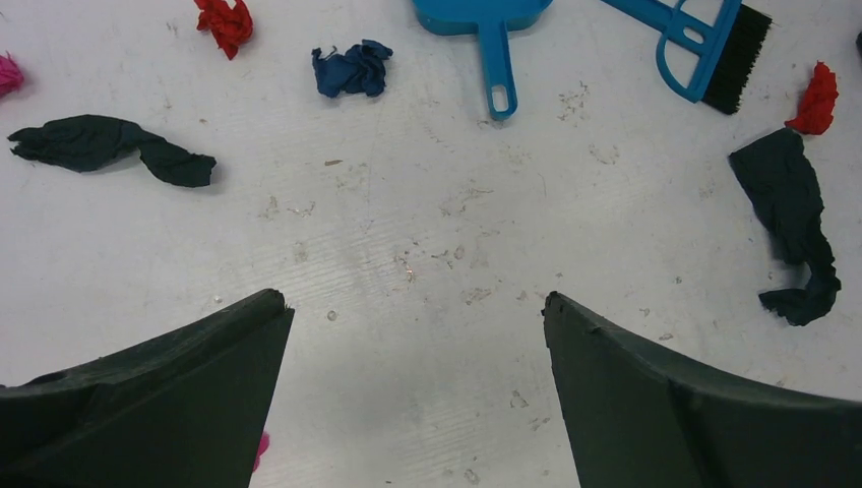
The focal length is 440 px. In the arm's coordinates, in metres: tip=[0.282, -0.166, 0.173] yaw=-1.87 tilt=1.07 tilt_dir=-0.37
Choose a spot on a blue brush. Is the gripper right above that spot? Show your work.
Blue brush: at (728, 50)
Spot straight below the gripper: (395, 315)
Offset right in the image ≈ 0.273 m
Offset up in the image ≈ 0.219 m
Image right, in the arm's axes = (cos(yaw), sin(yaw)) = (cos(-1.87), sin(-1.87)) = (-0.295, -0.956)
Image up, in the arm's axes = (-sin(yaw), cos(yaw)) = (0.956, -0.295)
Move = offset right × image right + offset up × image up = 0.273 × (-0.295, -0.956) + 0.219 × (0.956, -0.295) = (0.129, -0.326) m
New position = tip + move = (0.282, -0.166) + (0.129, -0.326) = (0.411, -0.492) m
Distance to move = √(0.129² + (-0.326)²) = 0.351 m
Lined up (within 0.02 m)? 0.351 ≥ 0.02, so no
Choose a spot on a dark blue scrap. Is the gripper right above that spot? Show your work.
Dark blue scrap: at (351, 71)
Spot straight below the gripper: (395, 315)
Offset right in the image ≈ -0.036 m
Offset up in the image ≈ 0.171 m
Image right, in the arm's axes = (cos(yaw), sin(yaw)) = (cos(-1.87), sin(-1.87)) = (-0.295, -0.956)
Image up, in the arm's axes = (-sin(yaw), cos(yaw)) = (0.956, -0.295)
Move = offset right × image right + offset up × image up = -0.036 × (-0.295, -0.956) + 0.171 × (0.956, -0.295) = (0.174, -0.016) m
New position = tip + move = (0.282, -0.166) + (0.174, -0.016) = (0.456, -0.182) m
Distance to move = √(0.174² + (-0.016)²) = 0.175 m
Lined up (within 0.02 m)? 0.175 ≥ 0.02, so no
